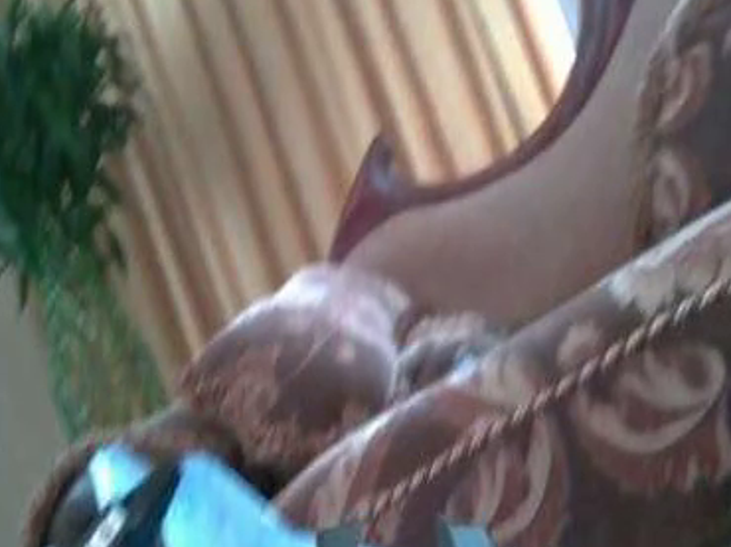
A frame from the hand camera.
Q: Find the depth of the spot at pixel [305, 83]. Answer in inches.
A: Approximately 92.7 inches.
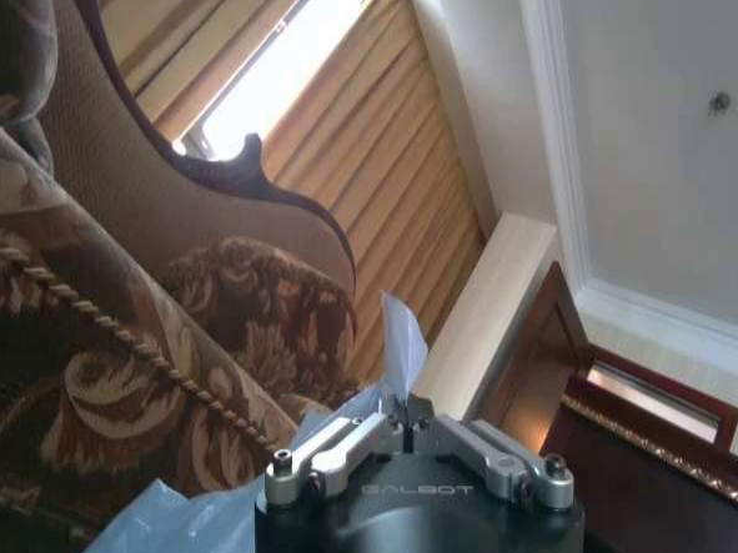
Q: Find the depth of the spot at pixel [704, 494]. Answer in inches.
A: Approximately 21.6 inches.
